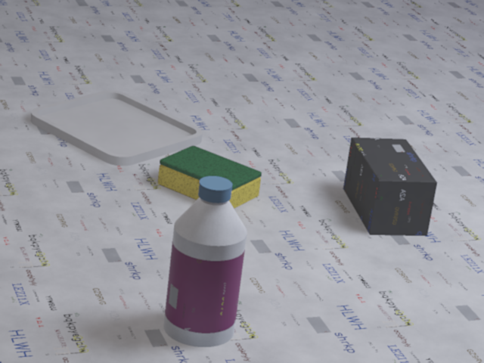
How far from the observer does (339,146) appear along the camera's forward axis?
1.789 m

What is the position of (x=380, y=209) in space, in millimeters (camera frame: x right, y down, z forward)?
(152, 30, 1550)

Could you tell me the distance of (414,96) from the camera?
1.990 m

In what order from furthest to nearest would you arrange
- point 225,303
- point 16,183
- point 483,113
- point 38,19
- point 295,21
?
point 295,21 → point 38,19 → point 483,113 → point 16,183 → point 225,303

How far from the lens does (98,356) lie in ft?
4.166

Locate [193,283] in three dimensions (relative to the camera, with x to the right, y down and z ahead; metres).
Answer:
(-0.044, 0.093, 1.279)

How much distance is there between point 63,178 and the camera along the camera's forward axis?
5.273ft

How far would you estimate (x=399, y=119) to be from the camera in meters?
1.899

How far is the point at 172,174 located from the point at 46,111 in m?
0.246

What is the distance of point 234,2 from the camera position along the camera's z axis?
2298mm

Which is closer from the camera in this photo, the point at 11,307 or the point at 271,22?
the point at 11,307

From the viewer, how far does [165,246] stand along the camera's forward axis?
58.35 inches

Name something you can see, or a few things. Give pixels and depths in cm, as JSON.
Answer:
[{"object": "bottle", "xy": [206, 268], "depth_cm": 127.1}]

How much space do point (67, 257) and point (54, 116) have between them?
371 mm

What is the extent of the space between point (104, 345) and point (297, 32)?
1004 millimetres

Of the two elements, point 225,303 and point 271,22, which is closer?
point 225,303

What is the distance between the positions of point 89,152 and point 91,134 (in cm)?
5.3

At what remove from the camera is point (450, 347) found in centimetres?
135.7
